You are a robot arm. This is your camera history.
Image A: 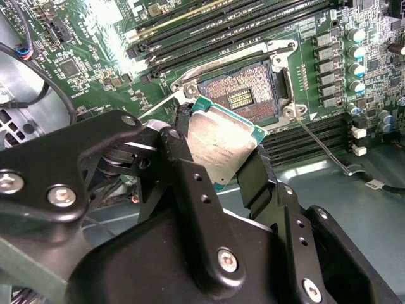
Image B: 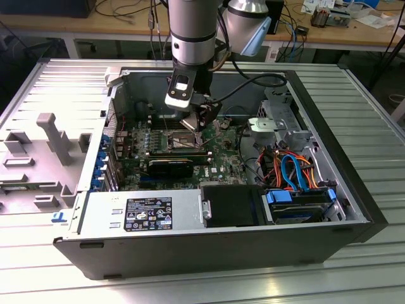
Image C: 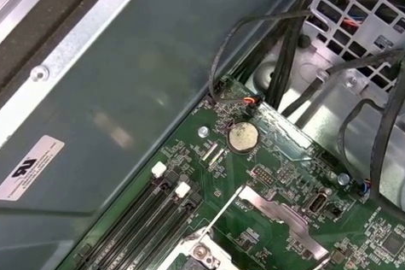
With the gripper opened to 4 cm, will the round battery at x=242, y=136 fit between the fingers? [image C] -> yes
